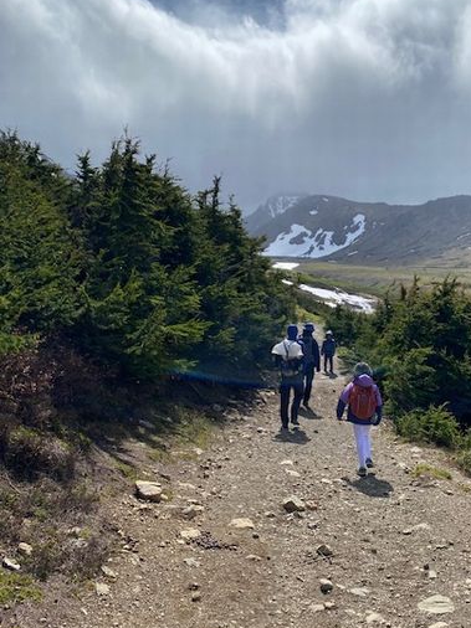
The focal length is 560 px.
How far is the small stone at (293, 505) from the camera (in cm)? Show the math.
Edges: (282, 505), (305, 505)
Real span ≈ 37.0 cm
Span in pixels = 305 - 282 = 23 px
Distance = focal length * real span / span in pixels = 560 * 37.0 / 23 = 900.9 cm
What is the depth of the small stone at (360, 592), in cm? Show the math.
Edges: (349, 590), (369, 593)
Real span ≈ 23.6 cm
Span in pixels = sqrt((369 - 349)^2 + (593 - 590)^2) = 20 px
Distance = focal length * real span / span in pixels = 560 * 23.6 / 20 = 660.8 cm
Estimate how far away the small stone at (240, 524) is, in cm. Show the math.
Edges: (230, 523), (254, 525)
Real span ≈ 36.4 cm
Span in pixels = sqrt((254 - 230)^2 + (525 - 523)^2) = 24 px
Distance = focal length * real span / span in pixels = 560 * 36.4 / 24 = 849.3 cm
